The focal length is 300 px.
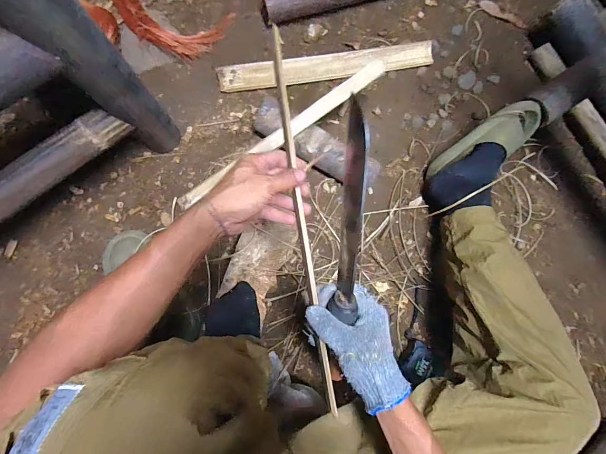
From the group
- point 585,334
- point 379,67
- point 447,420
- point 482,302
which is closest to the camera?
point 447,420

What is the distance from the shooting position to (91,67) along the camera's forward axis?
0.36 metres

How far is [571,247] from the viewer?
71.0cm

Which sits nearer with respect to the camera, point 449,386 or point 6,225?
point 449,386

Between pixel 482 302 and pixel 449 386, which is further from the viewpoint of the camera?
pixel 482 302

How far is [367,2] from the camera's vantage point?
709mm

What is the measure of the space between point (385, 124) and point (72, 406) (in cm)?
69.0

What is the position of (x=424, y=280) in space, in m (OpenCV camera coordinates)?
(0.268, 0.118, 0.667)

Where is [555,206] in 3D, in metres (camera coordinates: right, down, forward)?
(0.591, -0.049, 0.709)

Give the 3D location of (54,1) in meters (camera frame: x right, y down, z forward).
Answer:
(-0.237, -0.214, 0.288)

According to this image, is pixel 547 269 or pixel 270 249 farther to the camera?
pixel 547 269

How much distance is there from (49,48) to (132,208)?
35.3cm

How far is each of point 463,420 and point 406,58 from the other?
703 mm

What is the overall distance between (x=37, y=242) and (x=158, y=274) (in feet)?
1.62

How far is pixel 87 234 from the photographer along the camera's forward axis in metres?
0.61

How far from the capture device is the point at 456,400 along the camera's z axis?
1.361ft

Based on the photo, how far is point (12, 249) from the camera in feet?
1.94

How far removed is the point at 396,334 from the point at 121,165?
2.218 ft

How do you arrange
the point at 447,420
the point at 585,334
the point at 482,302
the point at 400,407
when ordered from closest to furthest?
1. the point at 400,407
2. the point at 447,420
3. the point at 482,302
4. the point at 585,334

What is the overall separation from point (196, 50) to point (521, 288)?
2.553 feet

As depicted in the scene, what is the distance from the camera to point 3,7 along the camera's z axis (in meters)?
0.27

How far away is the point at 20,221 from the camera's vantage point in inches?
23.52

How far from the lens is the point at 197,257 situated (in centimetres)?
30.9
